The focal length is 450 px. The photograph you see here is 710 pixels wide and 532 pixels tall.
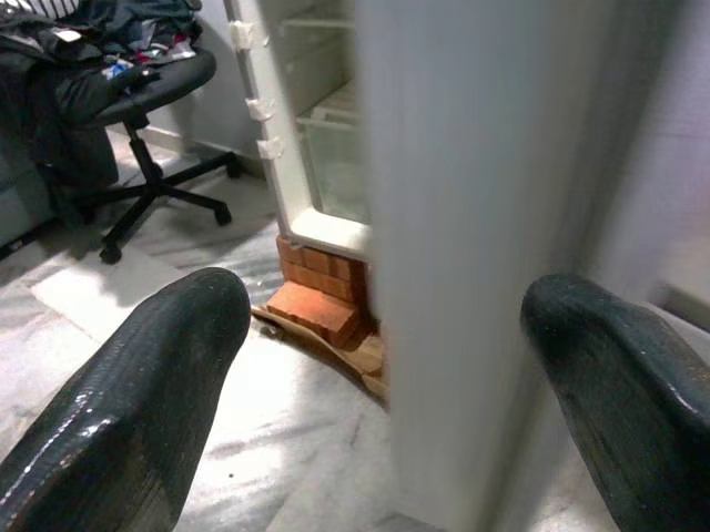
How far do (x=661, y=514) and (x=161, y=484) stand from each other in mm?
72

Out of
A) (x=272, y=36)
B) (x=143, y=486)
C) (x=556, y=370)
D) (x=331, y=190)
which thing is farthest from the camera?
(x=331, y=190)

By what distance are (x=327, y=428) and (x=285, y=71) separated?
66.4 centimetres

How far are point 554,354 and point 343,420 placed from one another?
82.9 cm

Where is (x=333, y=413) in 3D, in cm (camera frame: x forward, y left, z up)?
(87.7, 5.6, -28.6)

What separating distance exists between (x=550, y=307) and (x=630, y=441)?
0.029 metres

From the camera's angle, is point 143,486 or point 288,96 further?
point 288,96

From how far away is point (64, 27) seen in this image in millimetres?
1012

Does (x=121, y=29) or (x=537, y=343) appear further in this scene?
(x=121, y=29)

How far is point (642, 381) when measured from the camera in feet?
0.212

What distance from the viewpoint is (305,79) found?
84.7 centimetres

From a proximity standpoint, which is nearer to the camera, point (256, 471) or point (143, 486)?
point (143, 486)

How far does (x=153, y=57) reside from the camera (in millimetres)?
1121

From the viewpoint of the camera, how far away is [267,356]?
0.991 meters

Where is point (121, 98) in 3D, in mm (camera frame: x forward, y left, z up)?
(1043, 562, 395)

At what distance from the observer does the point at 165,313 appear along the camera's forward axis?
7.4 centimetres

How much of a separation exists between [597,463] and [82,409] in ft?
0.262

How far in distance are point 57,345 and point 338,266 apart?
723 millimetres

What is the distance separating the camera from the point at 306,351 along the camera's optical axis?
0.989 m

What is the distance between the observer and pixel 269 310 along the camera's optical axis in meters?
1.033

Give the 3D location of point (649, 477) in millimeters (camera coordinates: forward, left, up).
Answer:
(65, -41, -30)

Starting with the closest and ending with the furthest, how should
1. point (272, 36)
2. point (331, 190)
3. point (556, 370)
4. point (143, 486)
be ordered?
point (143, 486)
point (556, 370)
point (272, 36)
point (331, 190)

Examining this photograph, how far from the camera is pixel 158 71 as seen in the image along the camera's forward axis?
43.37 inches
